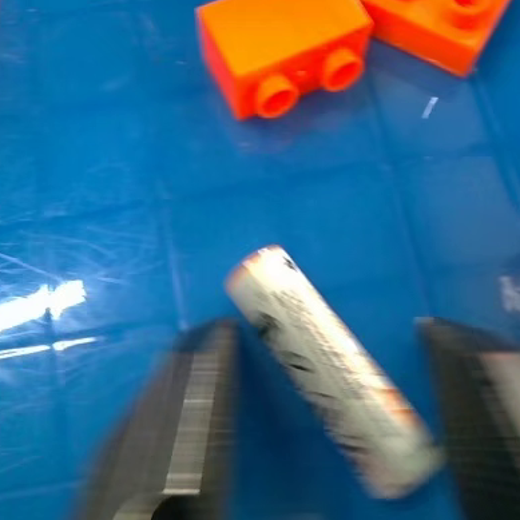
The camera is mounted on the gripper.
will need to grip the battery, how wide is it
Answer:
0.014 m
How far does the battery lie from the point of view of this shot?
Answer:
0.095 m
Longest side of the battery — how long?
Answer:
0.053 m
